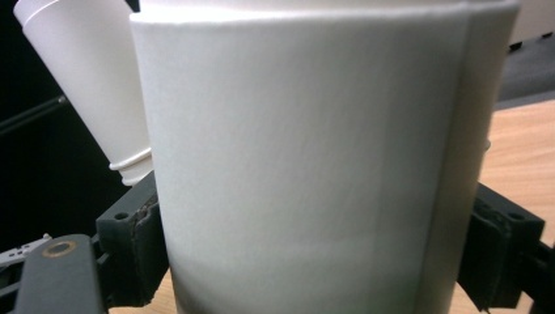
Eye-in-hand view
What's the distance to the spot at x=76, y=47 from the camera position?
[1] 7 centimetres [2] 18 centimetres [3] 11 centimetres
[2] 18 centimetres

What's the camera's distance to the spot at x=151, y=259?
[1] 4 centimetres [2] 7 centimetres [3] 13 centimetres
[2] 7 centimetres

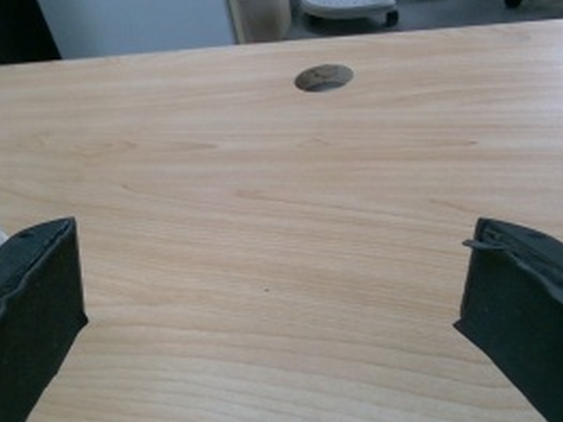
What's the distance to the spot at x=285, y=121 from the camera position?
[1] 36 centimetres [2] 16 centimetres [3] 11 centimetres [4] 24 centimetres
[1] 36 centimetres

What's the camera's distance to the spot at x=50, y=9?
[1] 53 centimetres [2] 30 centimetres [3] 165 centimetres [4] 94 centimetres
[3] 165 centimetres

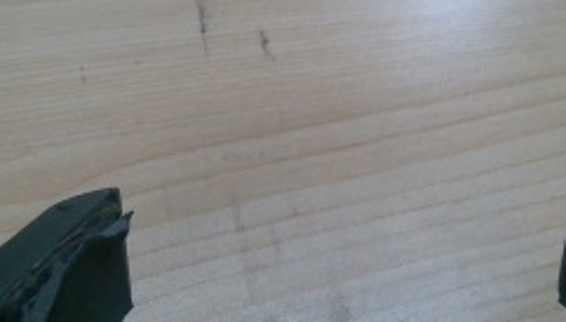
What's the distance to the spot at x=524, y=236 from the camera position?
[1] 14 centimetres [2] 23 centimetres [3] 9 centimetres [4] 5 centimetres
[1] 14 centimetres

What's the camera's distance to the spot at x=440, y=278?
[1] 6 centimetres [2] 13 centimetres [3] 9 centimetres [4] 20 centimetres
[2] 13 centimetres

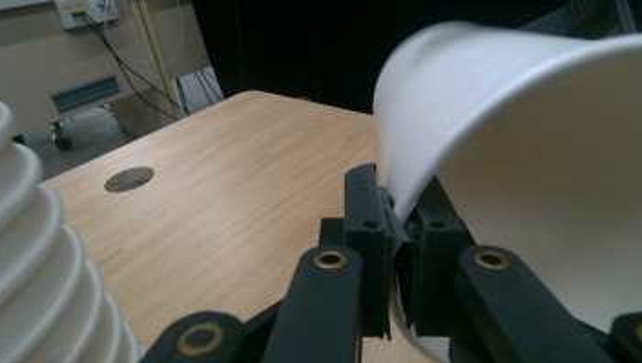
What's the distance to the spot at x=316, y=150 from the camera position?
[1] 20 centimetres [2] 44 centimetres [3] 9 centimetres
[2] 44 centimetres

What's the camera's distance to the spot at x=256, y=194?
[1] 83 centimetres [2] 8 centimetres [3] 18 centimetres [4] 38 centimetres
[4] 38 centimetres

